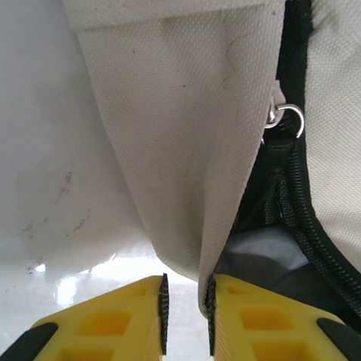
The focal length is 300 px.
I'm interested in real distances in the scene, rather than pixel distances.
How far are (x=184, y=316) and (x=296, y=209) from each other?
0.218 ft

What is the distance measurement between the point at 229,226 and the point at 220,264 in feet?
0.082

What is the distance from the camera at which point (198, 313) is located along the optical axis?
12.8cm

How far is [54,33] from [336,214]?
109 mm

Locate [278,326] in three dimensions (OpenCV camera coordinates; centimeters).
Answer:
(2.4, 3.5, 7.0)

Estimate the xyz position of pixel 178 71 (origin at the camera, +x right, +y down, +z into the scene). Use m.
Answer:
(-0.001, -0.031, 0.083)

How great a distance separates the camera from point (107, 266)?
111 millimetres

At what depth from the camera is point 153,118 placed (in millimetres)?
89

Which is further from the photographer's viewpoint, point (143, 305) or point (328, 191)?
point (328, 191)

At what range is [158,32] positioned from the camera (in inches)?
3.11

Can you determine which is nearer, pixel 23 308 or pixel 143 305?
pixel 143 305

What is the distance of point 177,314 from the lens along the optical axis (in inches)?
4.88

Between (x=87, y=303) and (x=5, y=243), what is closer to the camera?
(x=87, y=303)

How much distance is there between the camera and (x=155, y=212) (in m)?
0.101

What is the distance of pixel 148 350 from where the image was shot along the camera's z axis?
63mm

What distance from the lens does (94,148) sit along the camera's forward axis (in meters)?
0.100

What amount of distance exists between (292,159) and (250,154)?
2.4 centimetres
